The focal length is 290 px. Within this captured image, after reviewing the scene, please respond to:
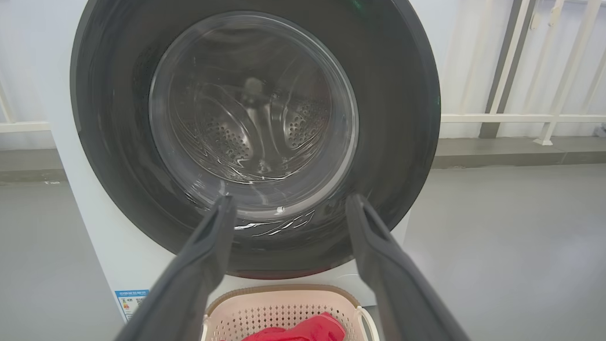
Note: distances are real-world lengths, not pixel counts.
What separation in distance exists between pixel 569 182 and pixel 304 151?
1407 millimetres

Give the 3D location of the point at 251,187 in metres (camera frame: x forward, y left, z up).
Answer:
(0.495, 0.089, -0.030)

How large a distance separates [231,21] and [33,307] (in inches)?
31.80

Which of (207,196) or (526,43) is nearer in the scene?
(207,196)

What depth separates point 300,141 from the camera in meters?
0.469

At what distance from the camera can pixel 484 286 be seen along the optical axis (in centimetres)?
73.4

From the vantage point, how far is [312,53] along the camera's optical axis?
383 mm

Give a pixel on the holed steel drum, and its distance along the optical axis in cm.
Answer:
[290,129], 46.1 cm

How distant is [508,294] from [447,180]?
2.103 feet

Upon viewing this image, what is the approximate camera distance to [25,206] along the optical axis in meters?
1.005

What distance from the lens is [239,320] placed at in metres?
0.547

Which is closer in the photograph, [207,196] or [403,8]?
[403,8]

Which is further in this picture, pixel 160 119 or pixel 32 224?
pixel 32 224

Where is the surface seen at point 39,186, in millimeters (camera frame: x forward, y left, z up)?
(1113, 1103, -70)

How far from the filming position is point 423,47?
0.317 metres

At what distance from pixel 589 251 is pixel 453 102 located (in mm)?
829

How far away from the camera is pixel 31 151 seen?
47.87 inches

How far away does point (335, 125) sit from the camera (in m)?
0.441
